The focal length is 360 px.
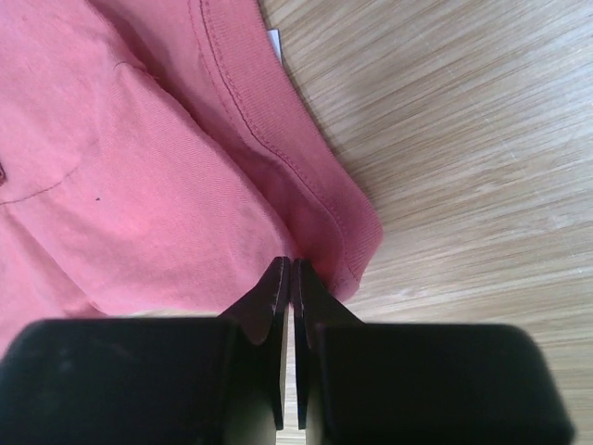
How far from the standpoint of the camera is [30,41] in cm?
16.2

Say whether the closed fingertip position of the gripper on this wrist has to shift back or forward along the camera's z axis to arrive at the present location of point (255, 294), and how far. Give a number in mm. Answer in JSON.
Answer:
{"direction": "back", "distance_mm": 50}

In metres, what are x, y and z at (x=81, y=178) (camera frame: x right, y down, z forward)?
(-0.115, -0.023, 0.191)

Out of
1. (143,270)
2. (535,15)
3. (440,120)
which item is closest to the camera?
(535,15)

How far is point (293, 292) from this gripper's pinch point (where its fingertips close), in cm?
4.2

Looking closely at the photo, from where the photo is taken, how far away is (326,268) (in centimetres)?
15.5

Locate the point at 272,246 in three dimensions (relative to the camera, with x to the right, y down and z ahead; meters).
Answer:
(-0.011, 0.011, 0.162)

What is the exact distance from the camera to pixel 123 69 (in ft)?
0.48

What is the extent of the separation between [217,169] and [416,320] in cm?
11.4

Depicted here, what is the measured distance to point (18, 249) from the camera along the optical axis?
244 mm

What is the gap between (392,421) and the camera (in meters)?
0.03

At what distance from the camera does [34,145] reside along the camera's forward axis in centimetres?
19.3

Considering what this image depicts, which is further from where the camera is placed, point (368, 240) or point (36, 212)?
point (36, 212)

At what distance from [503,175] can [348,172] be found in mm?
55

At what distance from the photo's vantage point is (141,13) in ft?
0.46

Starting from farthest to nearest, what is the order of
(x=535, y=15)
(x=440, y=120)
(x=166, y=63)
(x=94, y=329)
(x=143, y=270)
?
(x=143, y=270)
(x=166, y=63)
(x=440, y=120)
(x=535, y=15)
(x=94, y=329)

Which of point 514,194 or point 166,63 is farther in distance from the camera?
point 166,63

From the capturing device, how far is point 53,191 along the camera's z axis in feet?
0.68

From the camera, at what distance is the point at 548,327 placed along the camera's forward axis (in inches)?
5.76

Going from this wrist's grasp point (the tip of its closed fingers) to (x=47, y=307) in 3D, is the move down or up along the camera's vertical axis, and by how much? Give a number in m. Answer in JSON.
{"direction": "down", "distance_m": 0.045}

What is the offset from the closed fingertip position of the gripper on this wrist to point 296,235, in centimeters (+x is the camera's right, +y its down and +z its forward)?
(0.2, -1.2, 0.9)

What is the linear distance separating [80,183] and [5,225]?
0.09 metres

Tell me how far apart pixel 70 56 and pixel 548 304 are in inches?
8.87

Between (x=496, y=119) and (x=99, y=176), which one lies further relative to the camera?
(x=99, y=176)

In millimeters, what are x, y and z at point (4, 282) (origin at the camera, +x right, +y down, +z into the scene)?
(-227, 47, 278)

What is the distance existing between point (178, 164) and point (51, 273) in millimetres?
150

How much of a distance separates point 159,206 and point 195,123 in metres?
0.05
